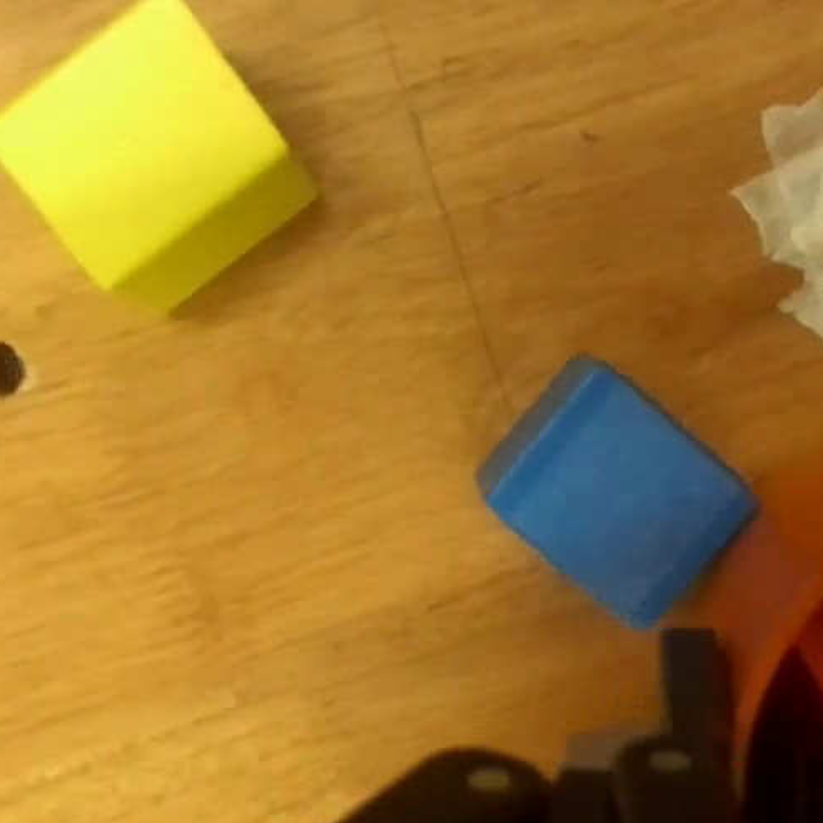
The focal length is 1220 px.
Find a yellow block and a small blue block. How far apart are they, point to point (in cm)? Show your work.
Yellow block: pixel (141, 146), depth ≈ 17.2 cm
Small blue block: pixel (608, 488), depth ≈ 18.7 cm
Offset in the image plane ≈ 8.2 cm
Depth offset = 18.7 − 17.2 = 1.5 cm
Straight-line distance = √(offset in the image plane² + depth offset²) = √(8.2² + 1.5²) = 8.3 cm
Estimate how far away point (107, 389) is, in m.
0.208
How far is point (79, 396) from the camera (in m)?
0.208
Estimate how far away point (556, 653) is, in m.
0.224
